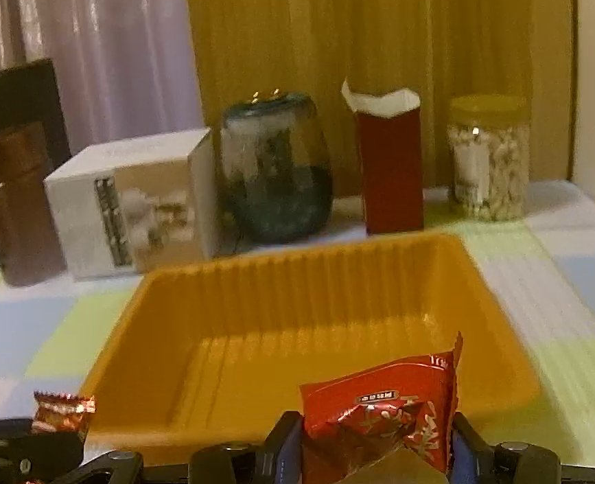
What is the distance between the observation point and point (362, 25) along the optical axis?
61.1 cm

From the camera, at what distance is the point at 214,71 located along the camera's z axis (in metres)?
0.647

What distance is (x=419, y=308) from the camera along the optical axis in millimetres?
424

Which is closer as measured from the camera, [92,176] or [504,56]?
[92,176]

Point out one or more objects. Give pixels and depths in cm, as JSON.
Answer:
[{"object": "red snack packet", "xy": [381, 415], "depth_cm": 12.7}]

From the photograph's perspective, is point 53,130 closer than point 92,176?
No

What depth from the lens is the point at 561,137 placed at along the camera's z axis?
0.649 m

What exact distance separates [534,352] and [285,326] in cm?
20.8

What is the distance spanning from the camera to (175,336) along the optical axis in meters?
0.433

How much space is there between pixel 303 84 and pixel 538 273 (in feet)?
1.233

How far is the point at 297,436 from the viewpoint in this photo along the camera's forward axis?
0.392 feet

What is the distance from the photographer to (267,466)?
0.314 feet

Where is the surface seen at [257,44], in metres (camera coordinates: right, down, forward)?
(-0.057, -0.254, 0.630)

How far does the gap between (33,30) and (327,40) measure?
1271mm

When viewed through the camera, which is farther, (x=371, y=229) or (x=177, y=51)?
(x=177, y=51)

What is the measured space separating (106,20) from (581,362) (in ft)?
5.082

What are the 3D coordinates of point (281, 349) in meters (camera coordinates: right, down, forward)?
(-0.014, 0.088, 0.419)

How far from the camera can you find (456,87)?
635 mm
